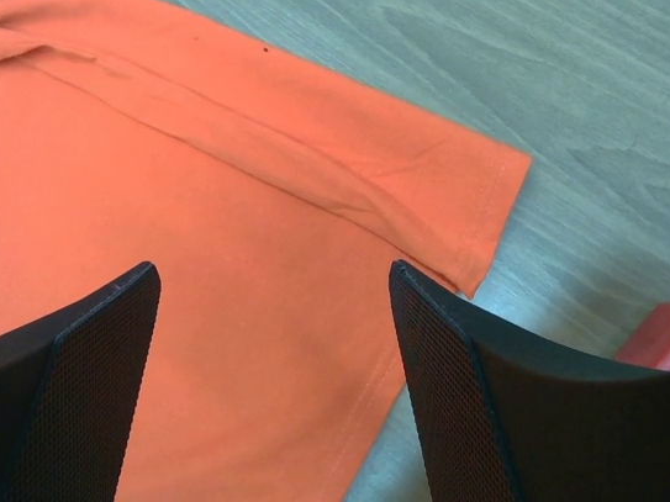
By how much should the gripper move forward to bring its tips level with the orange cloth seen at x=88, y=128? (Unit: millimeters) A rough figure will do. Digits only.
164
With respect to the gripper, is the orange cloth located on the left or on the right?
left
